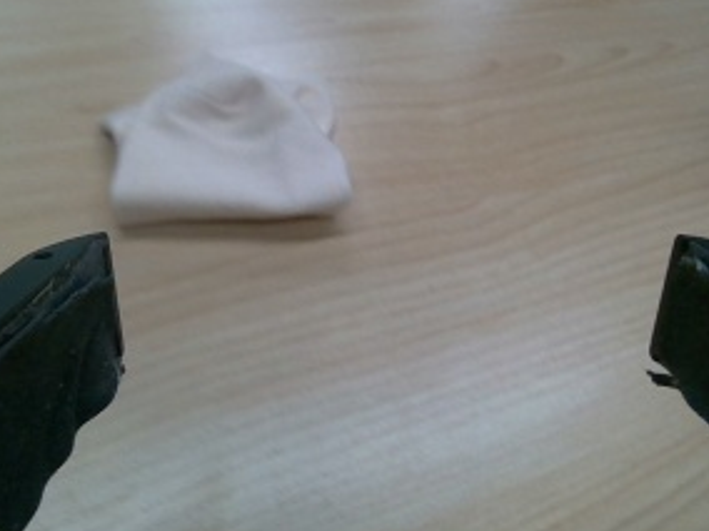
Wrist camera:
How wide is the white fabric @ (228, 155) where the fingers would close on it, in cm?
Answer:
7.8 cm.
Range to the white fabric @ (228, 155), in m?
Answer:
0.204 m.
